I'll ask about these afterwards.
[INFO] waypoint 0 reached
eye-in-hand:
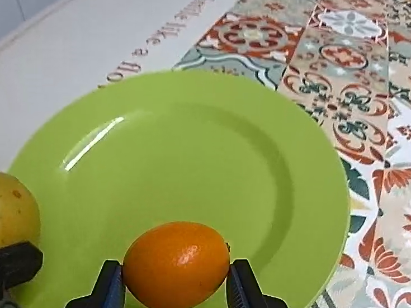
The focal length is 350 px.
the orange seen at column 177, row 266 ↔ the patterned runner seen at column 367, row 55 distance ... 32.5 cm
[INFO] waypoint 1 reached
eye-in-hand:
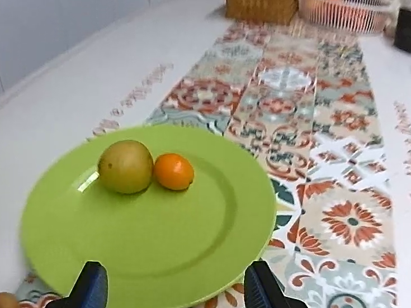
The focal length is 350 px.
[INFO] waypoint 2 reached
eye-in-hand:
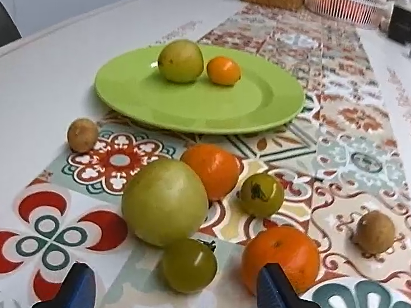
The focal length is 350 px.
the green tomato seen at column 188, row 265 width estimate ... 3.2 cm
